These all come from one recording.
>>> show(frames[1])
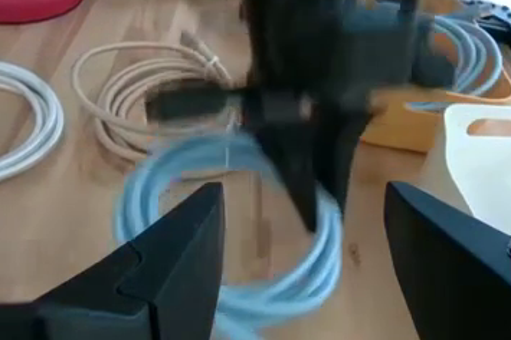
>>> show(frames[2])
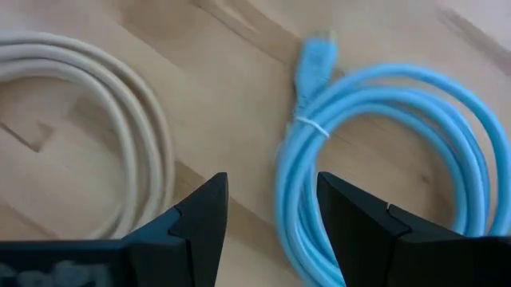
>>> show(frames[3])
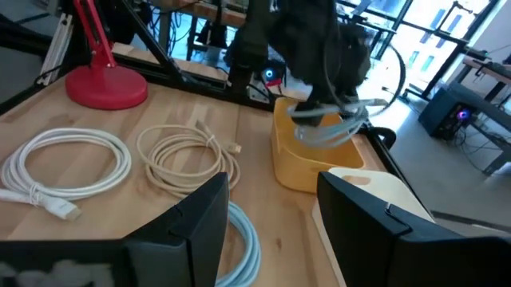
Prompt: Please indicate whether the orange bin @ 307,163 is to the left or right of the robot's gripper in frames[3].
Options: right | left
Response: right

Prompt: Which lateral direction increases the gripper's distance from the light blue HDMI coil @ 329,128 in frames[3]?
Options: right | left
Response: left

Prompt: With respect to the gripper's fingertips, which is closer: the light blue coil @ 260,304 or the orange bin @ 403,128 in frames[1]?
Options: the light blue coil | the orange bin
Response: the light blue coil

